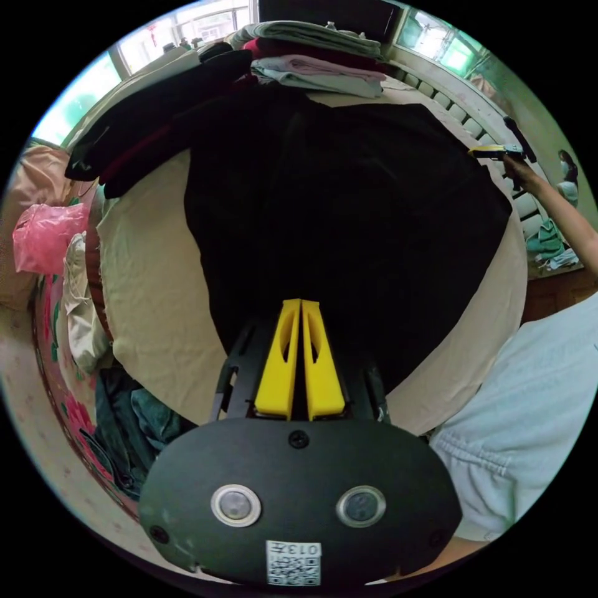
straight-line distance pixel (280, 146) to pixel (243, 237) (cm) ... 12.8
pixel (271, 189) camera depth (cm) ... 17.2
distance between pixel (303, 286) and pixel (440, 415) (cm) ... 27.5
